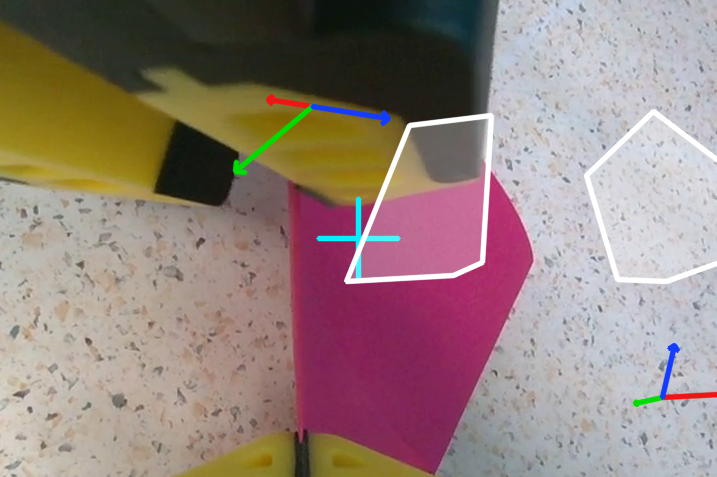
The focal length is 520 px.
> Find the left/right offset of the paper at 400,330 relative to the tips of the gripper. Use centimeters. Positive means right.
+3.1
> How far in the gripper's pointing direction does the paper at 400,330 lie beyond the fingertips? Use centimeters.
6.8
